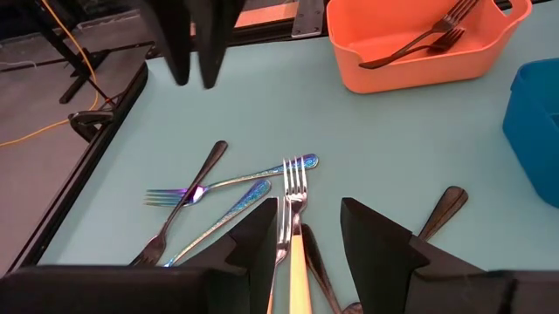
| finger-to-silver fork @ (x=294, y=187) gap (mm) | 204 |
